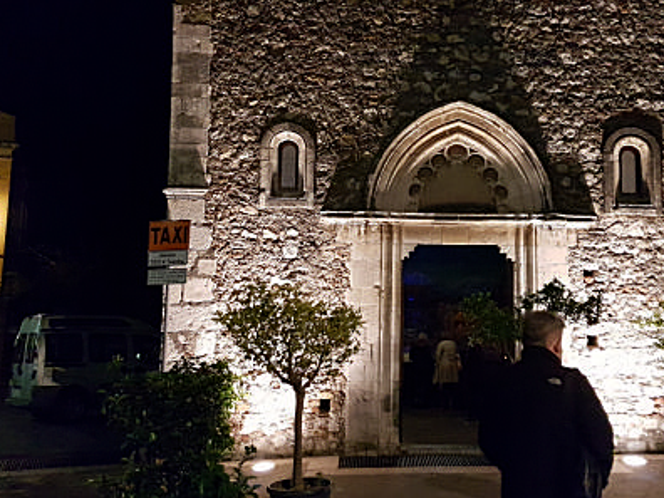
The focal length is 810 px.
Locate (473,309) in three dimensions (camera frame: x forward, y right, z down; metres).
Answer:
(8.62, 1.51, 0.64)

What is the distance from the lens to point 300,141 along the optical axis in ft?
33.8

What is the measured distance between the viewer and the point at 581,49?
10479 millimetres

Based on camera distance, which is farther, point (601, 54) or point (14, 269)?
point (14, 269)

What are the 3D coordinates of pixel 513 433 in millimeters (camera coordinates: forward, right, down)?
(4077, 910, 918)

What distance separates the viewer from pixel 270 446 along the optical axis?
9.95 metres

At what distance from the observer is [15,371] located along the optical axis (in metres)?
16.1

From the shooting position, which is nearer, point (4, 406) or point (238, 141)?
point (238, 141)

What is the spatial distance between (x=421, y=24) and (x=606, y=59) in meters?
2.49

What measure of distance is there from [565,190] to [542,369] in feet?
21.6

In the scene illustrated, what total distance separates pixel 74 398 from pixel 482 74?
9.44 m

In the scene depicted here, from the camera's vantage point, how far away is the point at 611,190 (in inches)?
404

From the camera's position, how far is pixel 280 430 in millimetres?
9998

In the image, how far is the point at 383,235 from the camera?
10.3 m

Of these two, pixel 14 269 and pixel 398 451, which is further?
pixel 14 269

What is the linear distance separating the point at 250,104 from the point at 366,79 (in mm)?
1524

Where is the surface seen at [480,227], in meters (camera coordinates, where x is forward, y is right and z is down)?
(10.44, 1.92, -0.28)

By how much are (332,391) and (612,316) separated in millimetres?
3645

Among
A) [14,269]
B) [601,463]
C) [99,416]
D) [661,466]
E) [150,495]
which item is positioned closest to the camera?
[601,463]

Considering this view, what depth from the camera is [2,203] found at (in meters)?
23.0

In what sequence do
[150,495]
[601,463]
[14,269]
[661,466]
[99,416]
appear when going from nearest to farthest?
[601,463] < [150,495] < [661,466] < [99,416] < [14,269]

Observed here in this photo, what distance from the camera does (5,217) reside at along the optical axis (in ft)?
76.0

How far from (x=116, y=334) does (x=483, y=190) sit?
871 centimetres
